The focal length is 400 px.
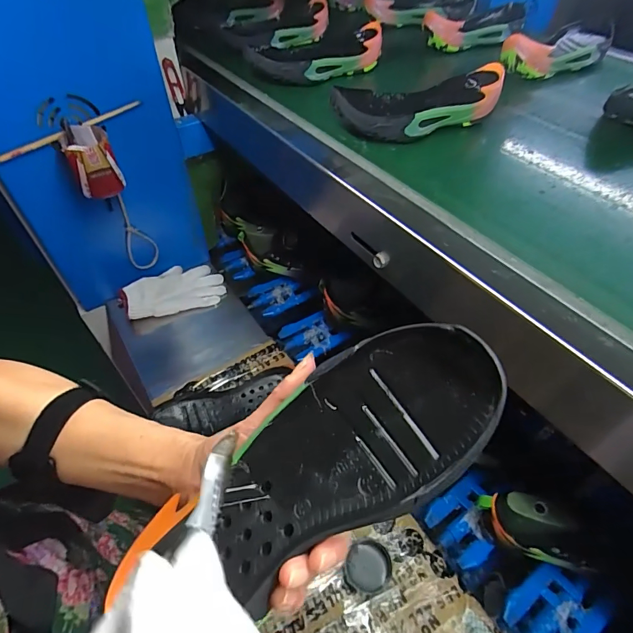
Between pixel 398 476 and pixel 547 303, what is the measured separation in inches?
7.65

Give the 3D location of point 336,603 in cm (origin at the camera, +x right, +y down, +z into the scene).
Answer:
(2.5, 35.6, 49.4)

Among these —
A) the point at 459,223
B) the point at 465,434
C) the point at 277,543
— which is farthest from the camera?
the point at 459,223

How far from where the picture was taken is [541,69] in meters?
0.632

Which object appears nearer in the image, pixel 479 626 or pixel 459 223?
pixel 459 223

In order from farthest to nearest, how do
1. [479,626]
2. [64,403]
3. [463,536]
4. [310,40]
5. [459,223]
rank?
[310,40] > [463,536] > [479,626] > [459,223] > [64,403]

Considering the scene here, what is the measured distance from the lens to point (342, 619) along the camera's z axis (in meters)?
0.484

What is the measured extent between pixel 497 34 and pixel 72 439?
2.932 ft

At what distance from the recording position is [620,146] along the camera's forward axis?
506mm

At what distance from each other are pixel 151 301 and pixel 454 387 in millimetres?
701

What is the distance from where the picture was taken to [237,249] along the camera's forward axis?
0.972 meters

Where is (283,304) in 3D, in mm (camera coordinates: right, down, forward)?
(-73, -28, 881)

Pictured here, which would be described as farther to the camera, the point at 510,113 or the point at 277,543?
the point at 510,113

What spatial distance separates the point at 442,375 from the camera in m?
0.215

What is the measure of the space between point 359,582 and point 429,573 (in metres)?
0.095

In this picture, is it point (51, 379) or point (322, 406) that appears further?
point (51, 379)

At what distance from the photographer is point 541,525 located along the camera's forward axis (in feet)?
1.597

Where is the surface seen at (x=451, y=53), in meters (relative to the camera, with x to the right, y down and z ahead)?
(0.247, -0.481, 0.729)

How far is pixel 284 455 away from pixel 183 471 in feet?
0.275

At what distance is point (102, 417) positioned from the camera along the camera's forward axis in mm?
302

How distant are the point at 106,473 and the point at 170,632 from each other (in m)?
0.170

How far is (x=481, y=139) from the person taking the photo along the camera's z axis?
0.538 meters

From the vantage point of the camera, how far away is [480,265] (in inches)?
13.44
